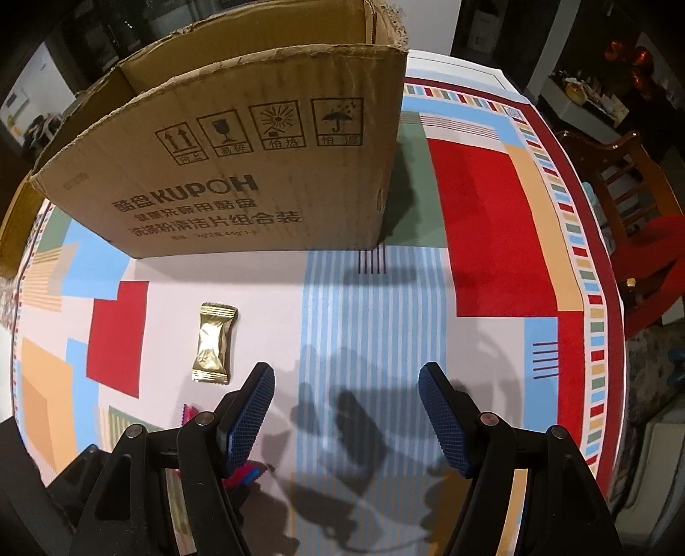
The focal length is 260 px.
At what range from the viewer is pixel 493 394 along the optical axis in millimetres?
157

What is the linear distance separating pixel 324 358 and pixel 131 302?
0.186 m

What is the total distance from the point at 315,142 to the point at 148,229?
14.0 centimetres

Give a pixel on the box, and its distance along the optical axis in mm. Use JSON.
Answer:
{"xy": [240, 180], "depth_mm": 107}

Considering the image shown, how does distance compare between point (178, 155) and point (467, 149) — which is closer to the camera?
point (178, 155)

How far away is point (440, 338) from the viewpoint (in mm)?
170

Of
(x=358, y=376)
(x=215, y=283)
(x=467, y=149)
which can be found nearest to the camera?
(x=358, y=376)

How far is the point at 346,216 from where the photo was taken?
0.464 ft

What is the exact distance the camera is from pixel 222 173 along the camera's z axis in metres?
0.100

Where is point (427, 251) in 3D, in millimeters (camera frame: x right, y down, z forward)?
(60, -32, 190)

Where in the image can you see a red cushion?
(648, 246)

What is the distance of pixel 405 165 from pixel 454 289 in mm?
122

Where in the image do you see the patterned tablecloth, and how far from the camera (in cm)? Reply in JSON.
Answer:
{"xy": [484, 240], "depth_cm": 19.2}

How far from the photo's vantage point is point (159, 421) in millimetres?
154

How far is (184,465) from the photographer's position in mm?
52

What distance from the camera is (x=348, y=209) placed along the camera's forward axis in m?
0.134

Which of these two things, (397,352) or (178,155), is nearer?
(178,155)

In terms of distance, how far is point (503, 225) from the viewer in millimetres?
196

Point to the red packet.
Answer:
[189,413]

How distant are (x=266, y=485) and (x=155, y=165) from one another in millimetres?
202

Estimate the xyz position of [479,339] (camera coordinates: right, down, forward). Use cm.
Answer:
(9.4, 3.2, 16.9)

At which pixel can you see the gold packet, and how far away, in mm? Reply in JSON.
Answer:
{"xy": [214, 342], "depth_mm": 164}
